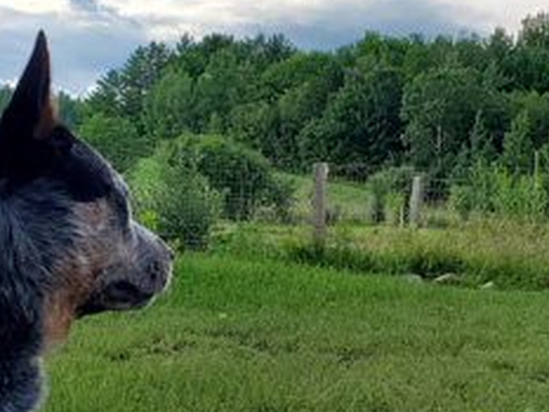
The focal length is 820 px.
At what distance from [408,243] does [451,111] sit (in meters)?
41.8

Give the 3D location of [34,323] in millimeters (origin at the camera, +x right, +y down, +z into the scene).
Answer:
(-624, 314, 2209)

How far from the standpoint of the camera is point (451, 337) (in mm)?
6069

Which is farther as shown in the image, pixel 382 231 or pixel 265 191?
pixel 265 191

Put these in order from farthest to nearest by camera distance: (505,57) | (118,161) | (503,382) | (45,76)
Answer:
1. (505,57)
2. (118,161)
3. (503,382)
4. (45,76)

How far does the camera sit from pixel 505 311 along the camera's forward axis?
25.1ft

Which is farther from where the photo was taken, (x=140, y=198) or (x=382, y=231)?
(x=140, y=198)

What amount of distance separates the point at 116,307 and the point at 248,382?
84.8 inches

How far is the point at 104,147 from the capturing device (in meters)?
32.2

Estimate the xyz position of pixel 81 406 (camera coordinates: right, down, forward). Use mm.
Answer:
(-915, 962, 3960)

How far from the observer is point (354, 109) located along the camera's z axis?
188 ft

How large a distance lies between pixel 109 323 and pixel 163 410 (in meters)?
2.69

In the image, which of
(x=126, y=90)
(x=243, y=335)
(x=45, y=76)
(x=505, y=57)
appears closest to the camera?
(x=45, y=76)

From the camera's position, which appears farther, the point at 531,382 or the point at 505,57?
the point at 505,57

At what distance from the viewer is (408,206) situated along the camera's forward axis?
17.3 meters

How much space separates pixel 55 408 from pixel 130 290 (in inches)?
68.0

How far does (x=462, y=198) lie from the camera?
14.4m

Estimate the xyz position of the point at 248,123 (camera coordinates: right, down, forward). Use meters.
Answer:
(-1.75, -6.00, 62.28)

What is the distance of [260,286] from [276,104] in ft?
179

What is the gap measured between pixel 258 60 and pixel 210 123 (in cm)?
1125

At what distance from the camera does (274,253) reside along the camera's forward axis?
43.8 ft

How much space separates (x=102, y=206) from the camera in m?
2.37

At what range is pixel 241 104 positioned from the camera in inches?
2535
